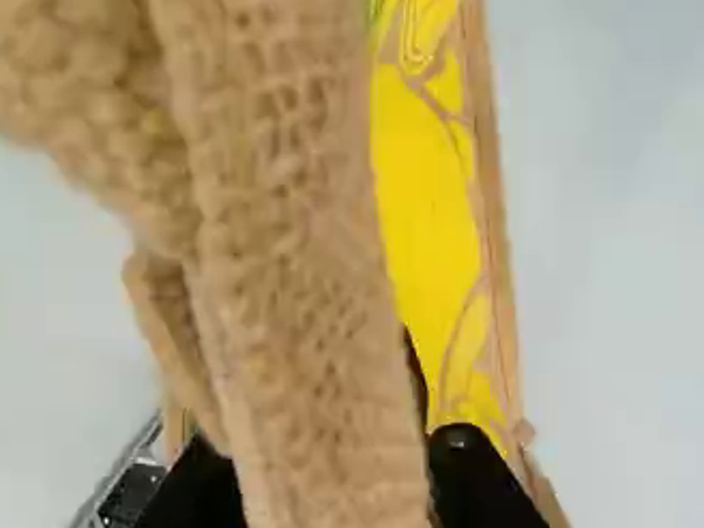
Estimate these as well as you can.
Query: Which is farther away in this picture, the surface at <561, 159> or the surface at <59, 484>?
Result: Of the surface at <561, 159> and the surface at <59, 484>, the camera is farther from the surface at <59, 484>.
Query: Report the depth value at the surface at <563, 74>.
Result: The distance between the lens and the surface at <563, 74> is 80.9 centimeters.
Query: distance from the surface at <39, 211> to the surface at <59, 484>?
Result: In the real scene, the surface at <39, 211> and the surface at <59, 484> are separated by 53.8 centimeters, point to point.
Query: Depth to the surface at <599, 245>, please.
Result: The distance between the lens and the surface at <599, 245> is 88.0 centimeters.
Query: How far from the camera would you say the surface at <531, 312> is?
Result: The distance from the camera to the surface at <531, 312> is 91.0 centimeters.
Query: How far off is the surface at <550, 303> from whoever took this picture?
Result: The camera is separated from the surface at <550, 303> by 90.7 centimeters.
